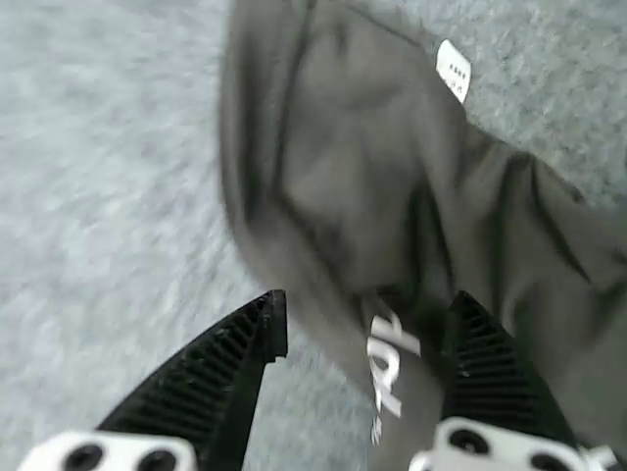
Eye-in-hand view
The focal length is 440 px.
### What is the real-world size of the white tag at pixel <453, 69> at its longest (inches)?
0.6 inches, roughly.

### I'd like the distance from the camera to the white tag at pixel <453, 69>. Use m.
Roughly 0.134 metres.

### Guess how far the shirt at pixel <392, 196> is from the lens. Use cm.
It's about 13.9 centimetres away.

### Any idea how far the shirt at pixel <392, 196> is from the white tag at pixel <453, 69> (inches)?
I get 1.6 inches.

